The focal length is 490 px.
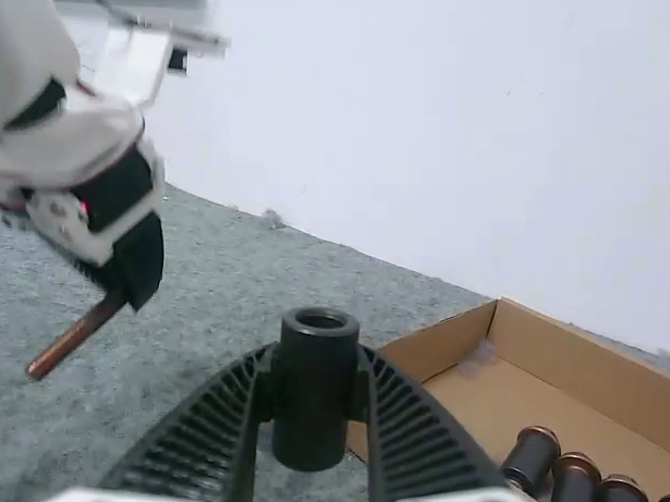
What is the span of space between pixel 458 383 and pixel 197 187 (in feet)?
1.517

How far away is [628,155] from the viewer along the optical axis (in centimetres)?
38.7

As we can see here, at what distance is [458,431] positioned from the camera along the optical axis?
89 millimetres

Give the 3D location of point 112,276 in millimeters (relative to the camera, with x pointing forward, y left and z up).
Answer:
(219, 98, -11)

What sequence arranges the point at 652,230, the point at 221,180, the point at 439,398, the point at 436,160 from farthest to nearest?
the point at 221,180 → the point at 436,160 → the point at 652,230 → the point at 439,398

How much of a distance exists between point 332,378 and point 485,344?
26.4 cm

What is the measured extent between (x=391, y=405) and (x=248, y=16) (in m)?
0.549

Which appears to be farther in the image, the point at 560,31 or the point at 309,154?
the point at 309,154

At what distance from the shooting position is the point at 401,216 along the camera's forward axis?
0.502 meters

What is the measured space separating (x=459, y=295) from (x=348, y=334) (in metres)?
0.363

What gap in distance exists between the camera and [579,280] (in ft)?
1.394

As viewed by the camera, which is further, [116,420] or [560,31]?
[560,31]

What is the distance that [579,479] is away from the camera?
0.711ft

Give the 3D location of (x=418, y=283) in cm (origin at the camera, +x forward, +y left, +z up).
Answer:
(46.8, -8.1, -3.1)

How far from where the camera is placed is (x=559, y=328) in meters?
0.311

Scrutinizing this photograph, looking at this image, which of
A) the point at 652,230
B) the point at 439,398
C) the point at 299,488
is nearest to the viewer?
the point at 299,488

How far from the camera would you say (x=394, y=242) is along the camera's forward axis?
0.512m

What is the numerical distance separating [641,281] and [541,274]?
3.01 inches

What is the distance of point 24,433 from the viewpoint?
0.737ft

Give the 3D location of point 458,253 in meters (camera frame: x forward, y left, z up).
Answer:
(0.478, -0.120, -0.002)

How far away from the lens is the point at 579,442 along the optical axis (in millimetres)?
268

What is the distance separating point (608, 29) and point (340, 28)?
24.3 centimetres
